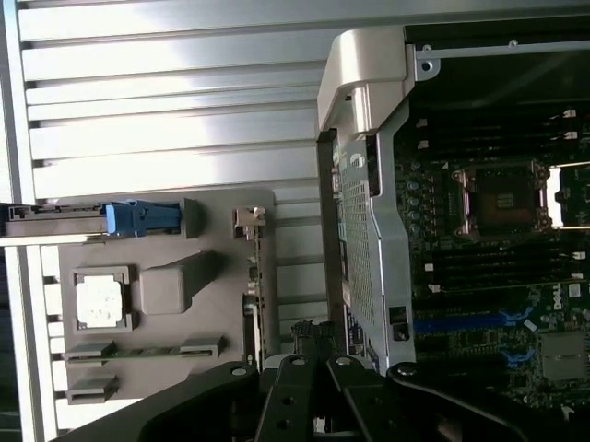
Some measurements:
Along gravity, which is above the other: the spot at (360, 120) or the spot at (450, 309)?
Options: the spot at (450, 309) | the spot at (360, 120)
the spot at (360, 120)
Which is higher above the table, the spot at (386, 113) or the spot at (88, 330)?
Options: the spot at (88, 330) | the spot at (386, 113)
the spot at (386, 113)
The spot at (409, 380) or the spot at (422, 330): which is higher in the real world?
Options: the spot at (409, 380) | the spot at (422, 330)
the spot at (409, 380)
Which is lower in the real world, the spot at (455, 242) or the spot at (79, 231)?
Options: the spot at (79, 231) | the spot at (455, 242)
the spot at (455, 242)
